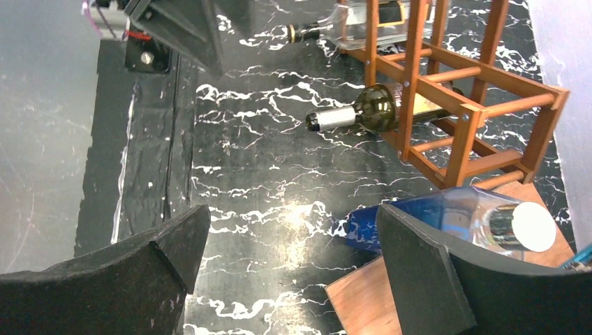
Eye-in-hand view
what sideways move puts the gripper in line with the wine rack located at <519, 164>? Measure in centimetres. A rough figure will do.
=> right by 30 centimetres
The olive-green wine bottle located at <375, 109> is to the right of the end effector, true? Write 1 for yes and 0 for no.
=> 1
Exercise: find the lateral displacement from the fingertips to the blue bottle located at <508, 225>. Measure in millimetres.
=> right by 148 millimetres
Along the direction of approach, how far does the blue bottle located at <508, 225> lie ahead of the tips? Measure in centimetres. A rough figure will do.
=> 2 centimetres
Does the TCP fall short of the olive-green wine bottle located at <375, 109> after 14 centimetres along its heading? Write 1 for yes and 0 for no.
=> 1
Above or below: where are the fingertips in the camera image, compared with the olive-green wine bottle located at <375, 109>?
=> below
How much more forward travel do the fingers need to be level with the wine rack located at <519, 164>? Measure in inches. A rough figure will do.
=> 7 inches
